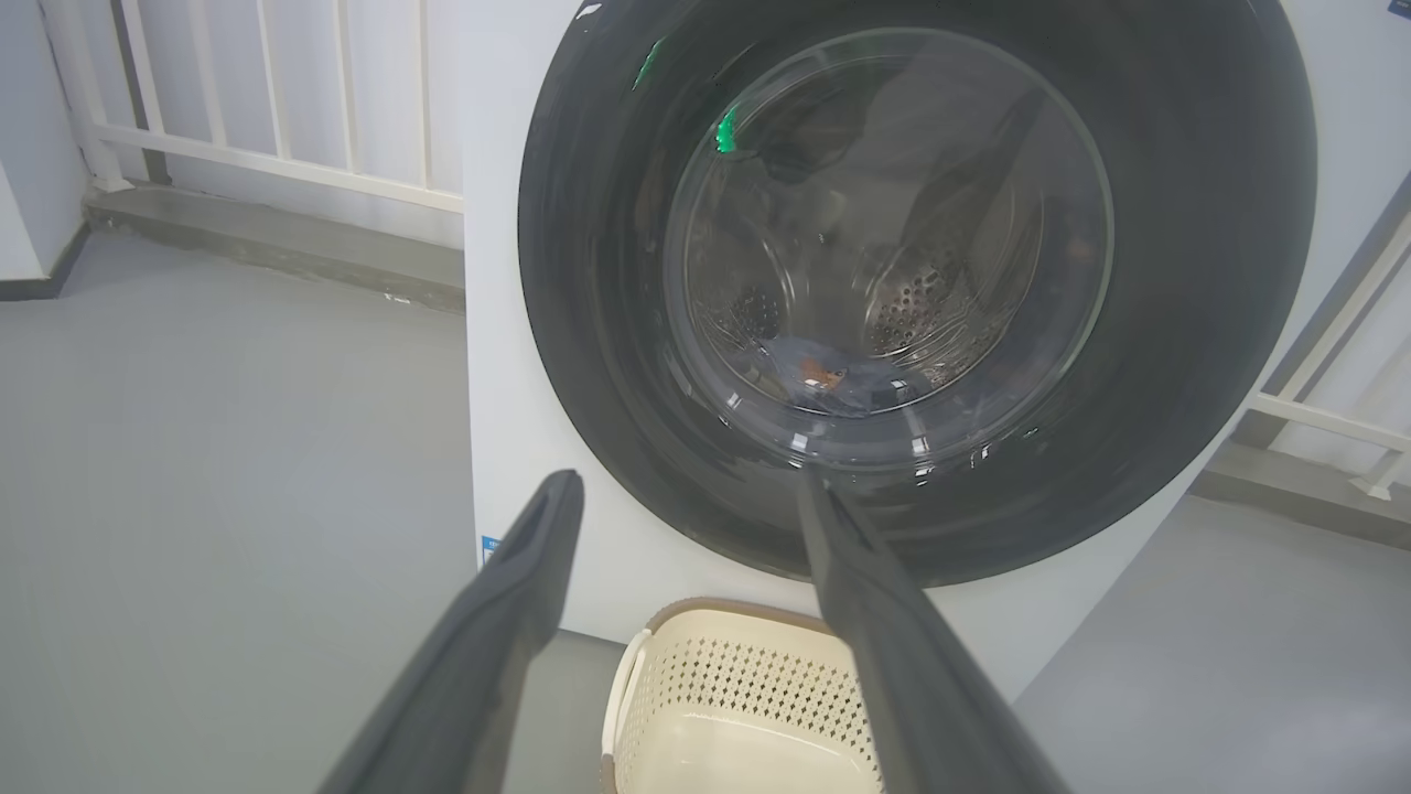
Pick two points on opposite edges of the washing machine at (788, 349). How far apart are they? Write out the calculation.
Real size: about 55.9 cm
Opposite edges: (469, 349), (1283, 349)
Apparent size = 1283 - 469 = 814 px
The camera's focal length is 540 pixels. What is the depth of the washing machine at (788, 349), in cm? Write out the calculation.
Distance from the camera = focal length * real size / apparent size = 540 * 55.9 / 814 = 37.1 cm
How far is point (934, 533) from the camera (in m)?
0.41
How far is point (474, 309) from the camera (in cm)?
41.9
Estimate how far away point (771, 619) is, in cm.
52.5
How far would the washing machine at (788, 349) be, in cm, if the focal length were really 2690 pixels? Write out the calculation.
Distance from the camera = focal length * real size / apparent size = 2690 * 55.9 / 814 = 184.7 cm
